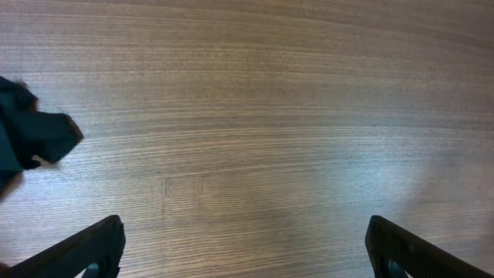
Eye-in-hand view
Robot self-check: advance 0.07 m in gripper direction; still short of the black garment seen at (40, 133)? Yes
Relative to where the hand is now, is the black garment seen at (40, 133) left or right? Left
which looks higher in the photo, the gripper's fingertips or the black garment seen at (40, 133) The black garment seen at (40, 133)
